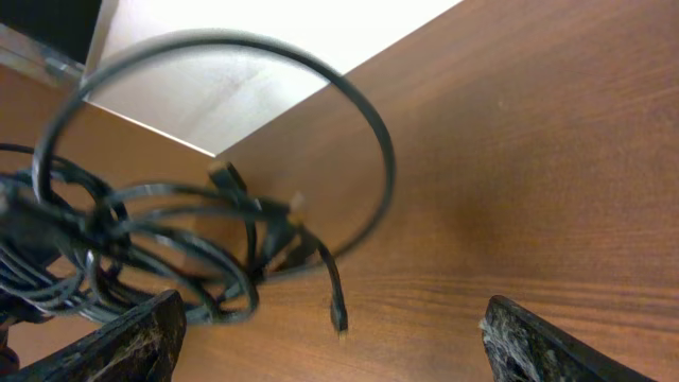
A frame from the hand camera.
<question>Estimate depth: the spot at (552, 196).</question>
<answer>30.1 cm</answer>
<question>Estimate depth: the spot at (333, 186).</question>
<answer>55.5 cm</answer>
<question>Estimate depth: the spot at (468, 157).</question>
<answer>38.0 cm</answer>
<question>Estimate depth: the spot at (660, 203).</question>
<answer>24.4 cm</answer>
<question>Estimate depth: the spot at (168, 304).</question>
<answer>8.7 cm</answer>
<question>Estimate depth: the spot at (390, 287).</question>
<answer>39.8 cm</answer>
